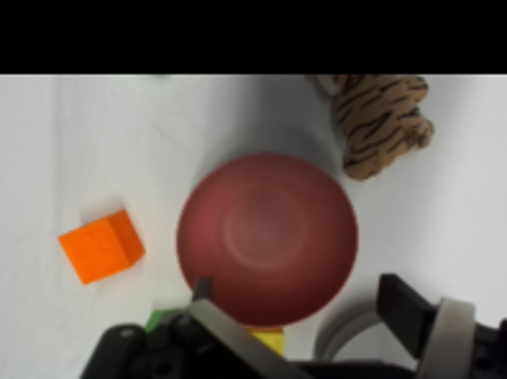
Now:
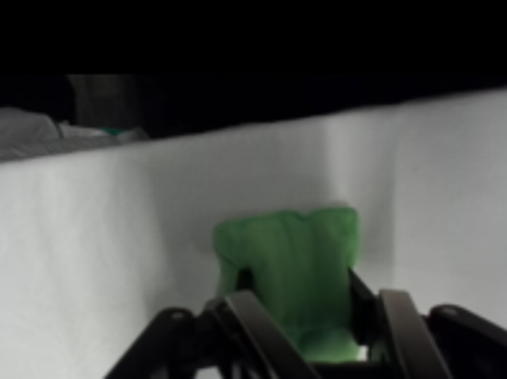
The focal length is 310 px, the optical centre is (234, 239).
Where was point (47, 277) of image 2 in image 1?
out of view
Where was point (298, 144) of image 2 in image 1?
out of view
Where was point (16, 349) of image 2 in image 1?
out of view
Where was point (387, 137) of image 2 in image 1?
out of view
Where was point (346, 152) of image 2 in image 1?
out of view
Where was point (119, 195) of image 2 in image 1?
out of view
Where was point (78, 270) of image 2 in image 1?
out of view
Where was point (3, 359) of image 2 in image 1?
out of view
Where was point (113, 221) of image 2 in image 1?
out of view
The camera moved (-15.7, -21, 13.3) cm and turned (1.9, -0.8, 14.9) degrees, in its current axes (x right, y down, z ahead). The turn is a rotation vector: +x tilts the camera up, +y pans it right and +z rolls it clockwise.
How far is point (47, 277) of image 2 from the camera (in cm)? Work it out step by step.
Same point in image 1: out of view, so can't triangulate
Estimated depth ~ 17.4 cm
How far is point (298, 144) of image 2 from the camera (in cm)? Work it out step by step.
Same point in image 1: out of view, so can't triangulate
Estimated depth ~ 16.4 cm
